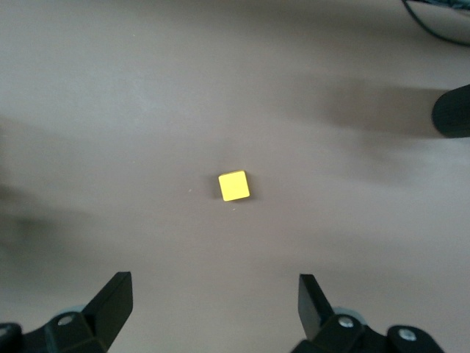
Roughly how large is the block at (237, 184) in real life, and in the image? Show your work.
Actual size: about 5.0 cm
Edges: (221, 188), (247, 182)
Apparent size = sqrt((247 - 221)^2 + (188 - 182)^2) = 27 px
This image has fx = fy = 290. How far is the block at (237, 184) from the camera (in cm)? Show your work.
Distance = focal length * actual size / apparent size = 290 * 5.0 / 27 = 53.7 cm
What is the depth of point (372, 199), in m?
0.581
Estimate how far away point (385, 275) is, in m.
0.593
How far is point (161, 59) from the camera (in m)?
0.572
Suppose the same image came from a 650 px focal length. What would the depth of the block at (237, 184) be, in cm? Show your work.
Distance = focal length * actual size / apparent size = 650 * 5.0 / 27 = 120.4 cm
